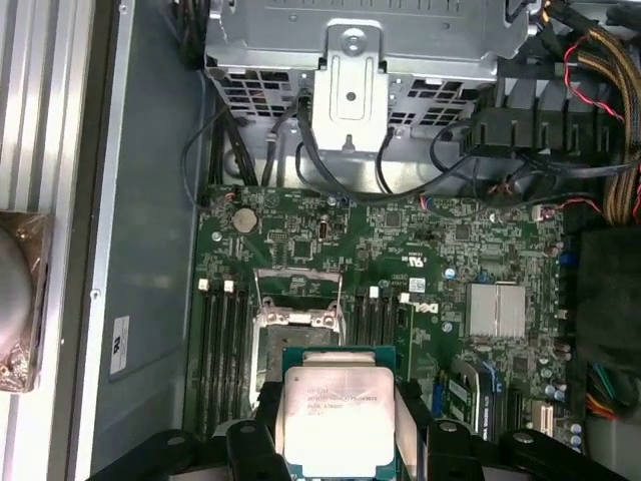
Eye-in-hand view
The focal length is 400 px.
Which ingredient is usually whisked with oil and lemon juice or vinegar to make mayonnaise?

Egg yolk

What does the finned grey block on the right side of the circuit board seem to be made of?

Metal, probably aluminium

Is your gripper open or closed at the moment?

It is closed around the sides of a processor.

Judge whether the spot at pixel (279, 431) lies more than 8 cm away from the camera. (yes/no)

yes

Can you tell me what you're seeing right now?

I see the inside of an open computer case with a green circuit board, memory slots, an open processor socket and bundles of cables, while my gripper holds a processor in front of it.

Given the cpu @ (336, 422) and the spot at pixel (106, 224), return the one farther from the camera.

the spot at pixel (106, 224)

